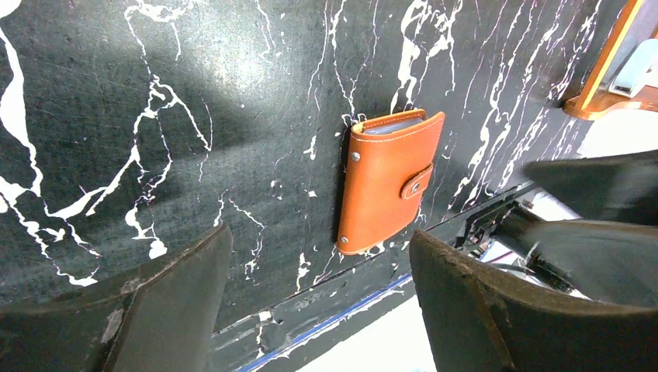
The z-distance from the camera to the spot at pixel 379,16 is 7.2 in.
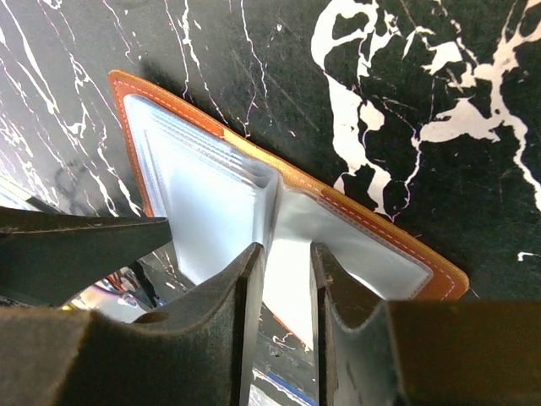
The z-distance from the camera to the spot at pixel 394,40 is 3.4 in.
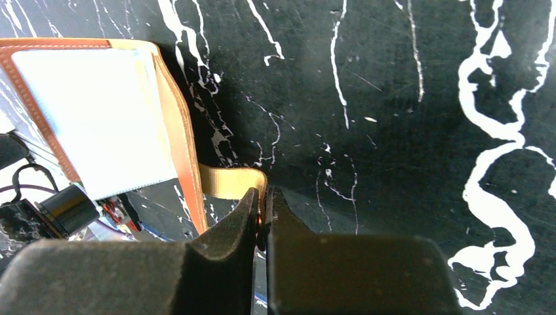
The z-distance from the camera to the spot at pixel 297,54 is 4.4 in.
